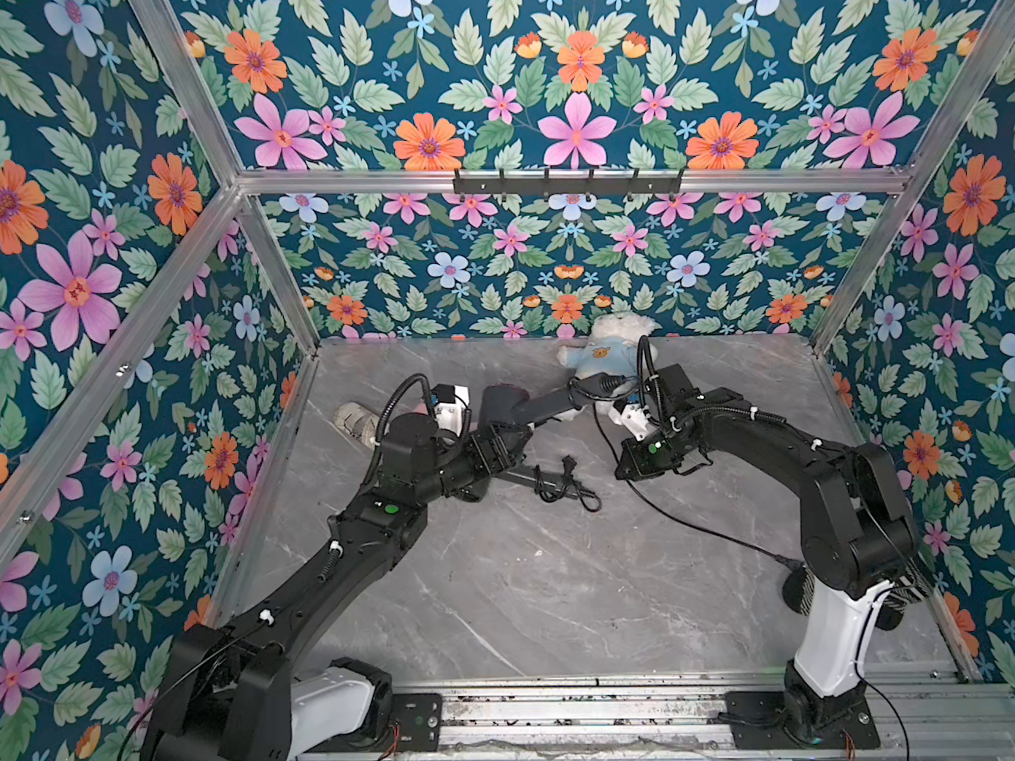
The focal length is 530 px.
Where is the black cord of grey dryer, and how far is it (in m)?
(590, 501), 0.961 m
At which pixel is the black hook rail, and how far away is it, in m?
(546, 187), 0.922 m
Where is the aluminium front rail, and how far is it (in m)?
(992, 721), 0.765 m
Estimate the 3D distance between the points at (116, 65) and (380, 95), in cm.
34.2
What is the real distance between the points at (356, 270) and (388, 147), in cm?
29.1
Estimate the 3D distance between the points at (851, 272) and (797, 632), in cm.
72.4
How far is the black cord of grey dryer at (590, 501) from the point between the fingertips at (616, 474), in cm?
7.0
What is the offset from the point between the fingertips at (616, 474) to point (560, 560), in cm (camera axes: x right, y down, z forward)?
-10.1, 14.1, -3.5
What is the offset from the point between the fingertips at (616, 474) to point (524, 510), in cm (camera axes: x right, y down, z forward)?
-16.4, 6.8, 2.1
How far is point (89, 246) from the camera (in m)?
0.674
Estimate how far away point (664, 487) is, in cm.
99.1
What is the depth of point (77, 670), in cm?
65.7
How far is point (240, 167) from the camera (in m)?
0.939
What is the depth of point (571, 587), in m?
0.879
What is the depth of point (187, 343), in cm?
86.6
